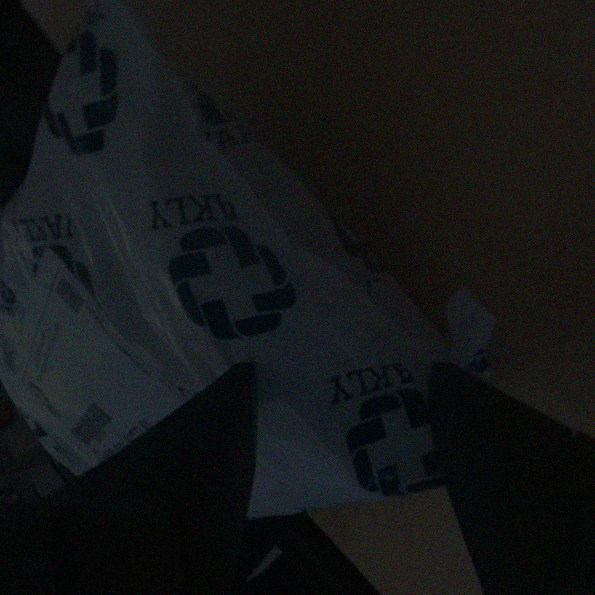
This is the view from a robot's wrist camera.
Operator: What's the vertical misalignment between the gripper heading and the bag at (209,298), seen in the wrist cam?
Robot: 1.9 cm up
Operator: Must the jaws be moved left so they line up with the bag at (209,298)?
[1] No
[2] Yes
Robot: 2
